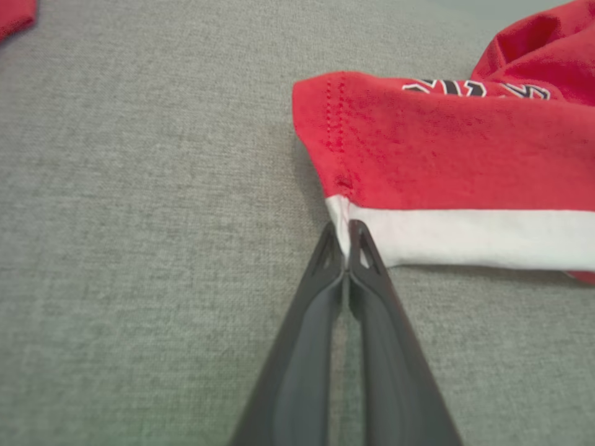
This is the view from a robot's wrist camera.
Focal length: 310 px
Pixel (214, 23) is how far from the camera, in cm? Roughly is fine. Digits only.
16

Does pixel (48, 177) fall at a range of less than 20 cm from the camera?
Yes.

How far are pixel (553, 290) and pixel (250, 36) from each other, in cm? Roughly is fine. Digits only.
18

